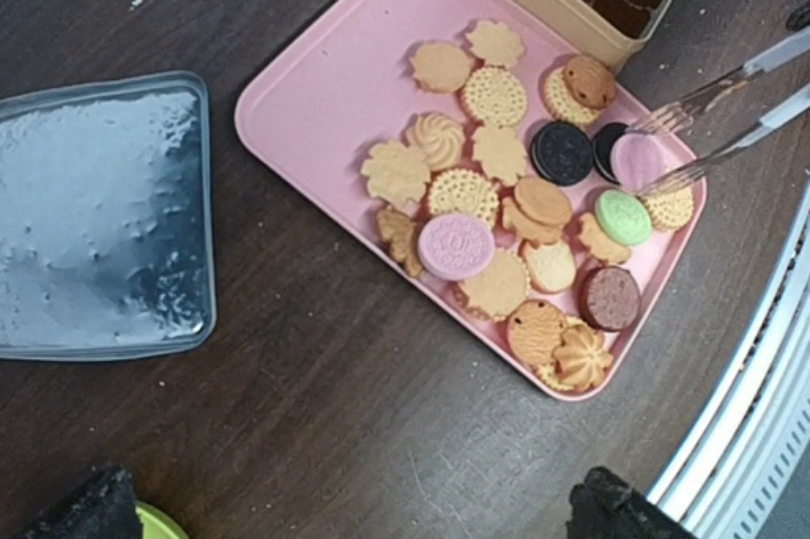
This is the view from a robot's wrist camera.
**The pink cookie located at (456,246) left of the gripper? True or false?**
False

**How far does the dark red cookie located at (610,293) sit to either side of the jaws? Use cm. Number only. Positive means right.**
16.6

**Where's the green cookie located at (624,218) relative to the claw, left or right?**
right

**Advance the TCP 64 cm along its approach direction: would it remain short of the pink tray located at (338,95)? True or false?**
False

**Please report the left/right offset of the pink tray from the gripper. Use cm. Number only. Positive means right.**
-1.2

**The dark red cookie located at (610,293) — depth? Use cm. Number only.**
31.5

**Measured only along the gripper's pointing direction, how far away from the fingertips is the green cookie located at (624,218)? Use cm. Number only.**
24.2

